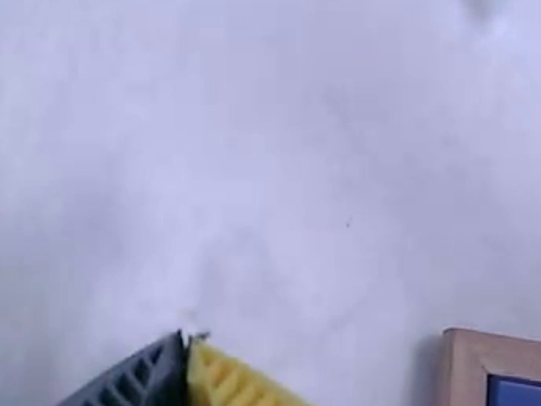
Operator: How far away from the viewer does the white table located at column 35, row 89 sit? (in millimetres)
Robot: 165
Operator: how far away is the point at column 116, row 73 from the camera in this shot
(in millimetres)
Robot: 169
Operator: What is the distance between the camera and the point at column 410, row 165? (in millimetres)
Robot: 177
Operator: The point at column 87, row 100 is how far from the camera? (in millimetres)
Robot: 166
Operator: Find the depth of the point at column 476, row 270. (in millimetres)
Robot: 174
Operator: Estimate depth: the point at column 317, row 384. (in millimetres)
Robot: 161
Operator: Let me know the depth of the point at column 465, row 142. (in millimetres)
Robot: 180
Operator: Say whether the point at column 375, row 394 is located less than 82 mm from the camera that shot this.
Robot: no
